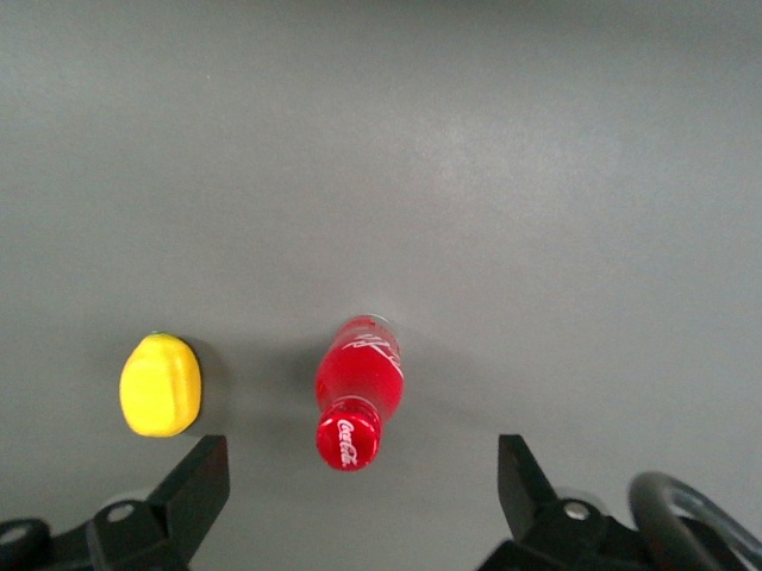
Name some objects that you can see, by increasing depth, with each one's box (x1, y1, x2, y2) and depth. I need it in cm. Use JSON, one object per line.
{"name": "red coca-cola bottle", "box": [316, 315, 404, 471], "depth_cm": 22.3}
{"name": "yellow plastic object", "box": [120, 333, 201, 437], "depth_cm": 32.9}

